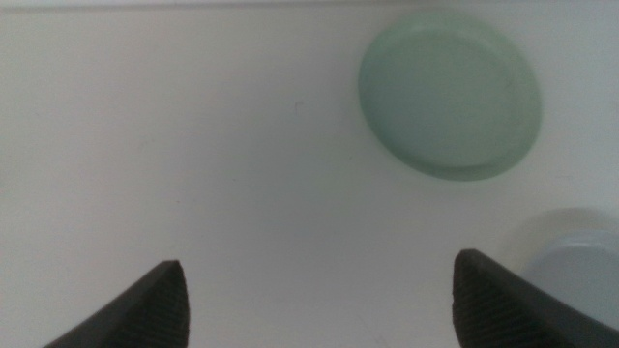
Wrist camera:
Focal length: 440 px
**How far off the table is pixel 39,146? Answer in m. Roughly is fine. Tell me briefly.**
Relative to the table, the height of pixel 39,146 is 0.00 m.

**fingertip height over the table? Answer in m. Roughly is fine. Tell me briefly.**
The tool tip's height over the table is 0.27 m.

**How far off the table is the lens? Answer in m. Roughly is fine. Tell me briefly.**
The camera is 0.39 m above the table.

